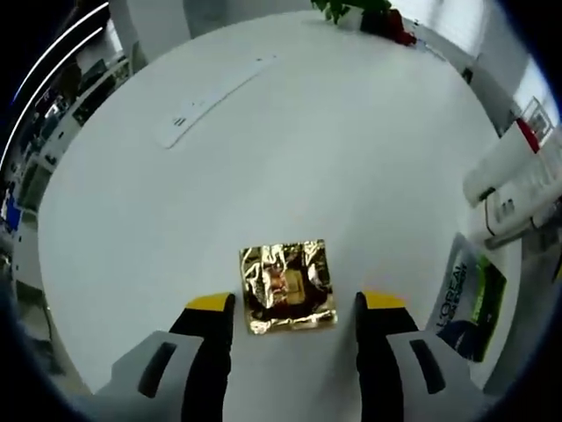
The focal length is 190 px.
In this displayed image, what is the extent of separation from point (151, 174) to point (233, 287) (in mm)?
154

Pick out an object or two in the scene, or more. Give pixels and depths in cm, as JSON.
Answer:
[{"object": "white table", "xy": [352, 158], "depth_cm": 16.6}, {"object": "gold foil sachet", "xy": [288, 286], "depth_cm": 12.4}]

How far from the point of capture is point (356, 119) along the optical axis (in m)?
0.19

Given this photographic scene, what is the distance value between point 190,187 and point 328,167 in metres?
0.13

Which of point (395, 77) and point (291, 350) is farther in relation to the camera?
point (395, 77)

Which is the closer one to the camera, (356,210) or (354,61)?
(356,210)

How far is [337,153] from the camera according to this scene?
169 mm

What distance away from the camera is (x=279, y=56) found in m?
0.28

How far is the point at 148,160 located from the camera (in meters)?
0.18

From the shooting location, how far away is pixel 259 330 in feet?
0.37

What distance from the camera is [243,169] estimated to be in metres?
0.16

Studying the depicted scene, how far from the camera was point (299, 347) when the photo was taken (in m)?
0.11

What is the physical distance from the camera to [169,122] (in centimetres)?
20.3

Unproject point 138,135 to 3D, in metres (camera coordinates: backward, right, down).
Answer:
(-0.201, -0.223, -0.112)

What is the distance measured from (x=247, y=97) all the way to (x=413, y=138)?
22.1 cm

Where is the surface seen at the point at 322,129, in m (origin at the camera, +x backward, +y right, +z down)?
(-0.182, 0.040, -0.085)

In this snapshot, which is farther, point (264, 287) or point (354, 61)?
point (354, 61)

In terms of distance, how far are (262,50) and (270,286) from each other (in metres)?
0.44
